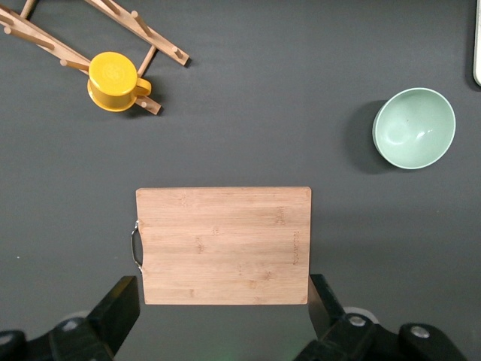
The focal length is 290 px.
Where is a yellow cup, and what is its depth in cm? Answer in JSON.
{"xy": [114, 84], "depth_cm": 43.1}
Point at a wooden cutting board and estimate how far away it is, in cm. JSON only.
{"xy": [221, 246], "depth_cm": 57.0}
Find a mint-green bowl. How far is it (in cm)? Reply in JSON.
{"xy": [415, 124], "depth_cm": 52.9}
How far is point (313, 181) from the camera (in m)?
0.558
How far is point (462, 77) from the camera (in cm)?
52.4
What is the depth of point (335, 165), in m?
0.553
